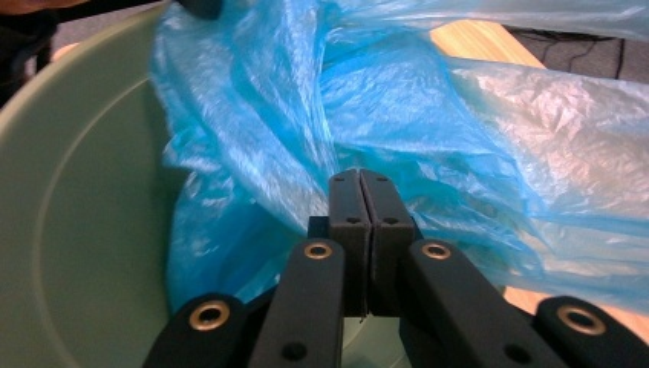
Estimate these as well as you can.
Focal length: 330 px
**From the camera, how far is pixel (608,46)? Round it.**
135 cm

**Quick check: how far is pixel (608,46) from pixel (404,258)? Round it.**
181 cm

**Looking at this photo, what's the depth of pixel (404,258)? Round it.**
7 cm

**In the actual world, pixel (470,273) is how far from pixel (253,335)? Round it.**
4 cm

**Distance of pixel (456,281) from the lens? Round it.**
6 cm

**Estimate the camera's range to pixel (470,273). Round it.**
6 cm

